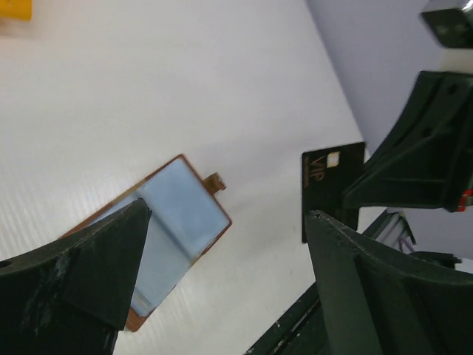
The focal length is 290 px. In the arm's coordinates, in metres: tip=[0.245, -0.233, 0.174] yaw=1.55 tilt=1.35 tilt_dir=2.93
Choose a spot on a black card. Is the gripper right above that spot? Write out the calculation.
Black card: at (330, 169)
Where the gripper would land: (116, 255)
Error right in the picture ~ 0.096 m
Error up in the picture ~ 0.055 m
Picture right, in the arm's axes = (cos(yaw), sin(yaw)) = (cos(1.55), sin(1.55)) = (0.021, 1.000)
Picture up, in the arm's axes = (-sin(yaw), cos(yaw)) = (-1.000, 0.021)
Move = error right * picture right + error up * picture up = 0.096 * (0.021, 1.000) + 0.055 * (-1.000, 0.021) = (-0.053, 0.097) m
Target = tip + move = (0.245, -0.233) + (-0.053, 0.097) = (0.192, -0.136) m
Distance to move = sqrt((-0.053)**2 + 0.097**2) = 0.111 m
Lined up (within 0.02 m)? 0.111 >= 0.02, so no
